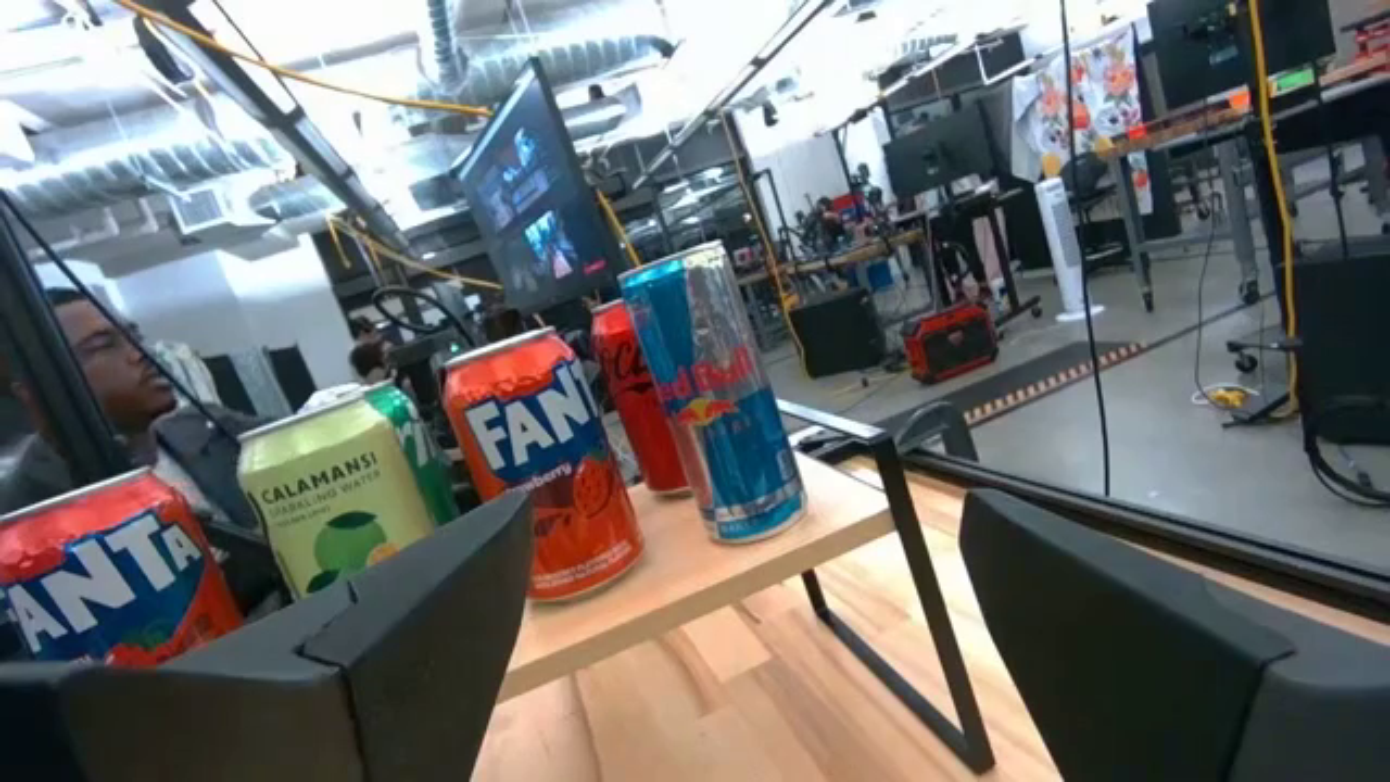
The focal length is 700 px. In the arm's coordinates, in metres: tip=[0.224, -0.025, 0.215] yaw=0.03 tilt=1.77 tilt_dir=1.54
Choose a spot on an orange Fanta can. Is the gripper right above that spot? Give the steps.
Orange Fanta can: at (539, 470)
Spot straight below the gripper: below the image
Offset right in the image: about -0.087 m
Offset up in the image: about 0.193 m
Image right, in the arm's axes = (cos(yaw), sin(yaw)) = (cos(0.03), sin(0.03)) = (1.000, 0.030)
Image up, in the arm's axes = (-sin(yaw), cos(yaw)) = (-0.030, 1.000)
Move = offset right * image right + offset up * image up = -0.087 * (1.000, 0.030) + 0.193 * (-0.030, 1.000) = (-0.093, 0.190) m
Target = tip + move = (0.224, -0.025) + (-0.093, 0.190) = (0.131, 0.165) m
Distance to move = sqrt((-0.093)^2 + 0.190^2) = 0.212 m
Lined up (within 0.02 m)? 0.212 >= 0.02, so no
